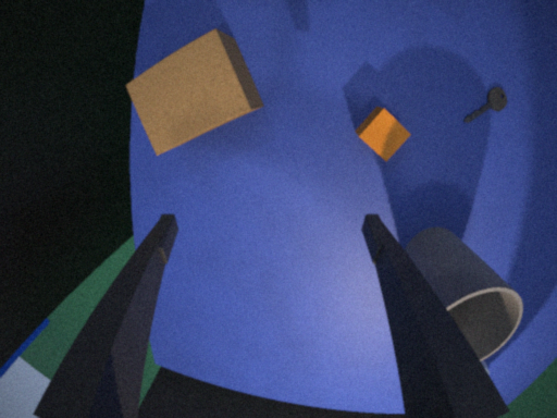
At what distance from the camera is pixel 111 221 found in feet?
2.14

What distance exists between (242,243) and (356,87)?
0.18 meters

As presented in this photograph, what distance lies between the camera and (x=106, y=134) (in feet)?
1.81

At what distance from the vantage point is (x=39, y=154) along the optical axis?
1.218 feet

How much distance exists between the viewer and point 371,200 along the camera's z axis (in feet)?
0.81

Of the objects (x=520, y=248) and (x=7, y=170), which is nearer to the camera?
(x=520, y=248)

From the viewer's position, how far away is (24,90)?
296 mm

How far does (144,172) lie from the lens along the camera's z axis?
0.890 feet

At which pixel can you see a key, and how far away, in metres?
[491, 103], 0.190 metres

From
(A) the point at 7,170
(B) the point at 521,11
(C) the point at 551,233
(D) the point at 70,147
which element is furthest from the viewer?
(D) the point at 70,147

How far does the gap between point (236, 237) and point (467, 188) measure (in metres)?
0.23

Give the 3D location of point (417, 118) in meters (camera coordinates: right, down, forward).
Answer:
(0.117, -0.077, 0.212)

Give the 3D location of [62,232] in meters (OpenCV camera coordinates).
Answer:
(-0.451, 0.049, 0.471)

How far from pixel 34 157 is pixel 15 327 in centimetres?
32.3

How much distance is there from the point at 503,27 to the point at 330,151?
8.24 inches

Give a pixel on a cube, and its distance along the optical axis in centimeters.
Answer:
(382,133), 19.6 centimeters

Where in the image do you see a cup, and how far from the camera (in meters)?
(463, 282), 0.157 meters

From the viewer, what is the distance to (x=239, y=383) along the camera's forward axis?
402 mm

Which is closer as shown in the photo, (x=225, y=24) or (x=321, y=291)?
(x=225, y=24)

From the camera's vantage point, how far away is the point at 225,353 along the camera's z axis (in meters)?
0.37

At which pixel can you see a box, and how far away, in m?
[194,90], 0.185 m
